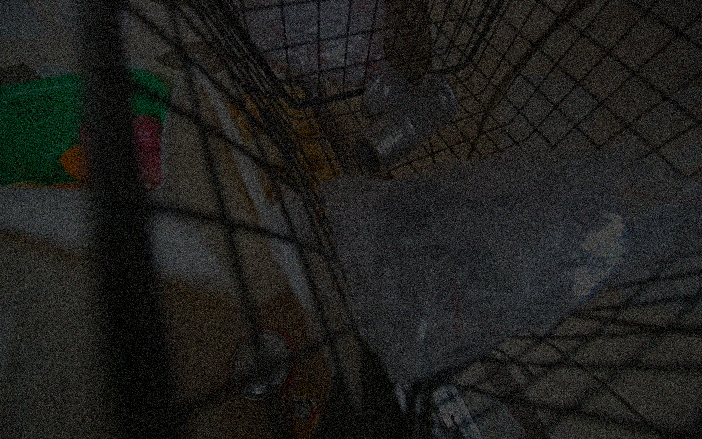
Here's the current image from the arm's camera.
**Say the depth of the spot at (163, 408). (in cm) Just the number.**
5.5

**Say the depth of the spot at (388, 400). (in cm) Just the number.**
6.6

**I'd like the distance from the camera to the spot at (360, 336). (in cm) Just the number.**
9.3

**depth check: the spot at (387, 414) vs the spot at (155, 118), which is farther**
spot at (155, 118)

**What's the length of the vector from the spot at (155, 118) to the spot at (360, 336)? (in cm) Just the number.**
49.5

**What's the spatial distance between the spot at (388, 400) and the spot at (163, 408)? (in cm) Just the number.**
5.3

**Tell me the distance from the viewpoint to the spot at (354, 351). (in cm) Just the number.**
8.3

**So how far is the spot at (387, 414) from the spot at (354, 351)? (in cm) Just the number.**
2.4

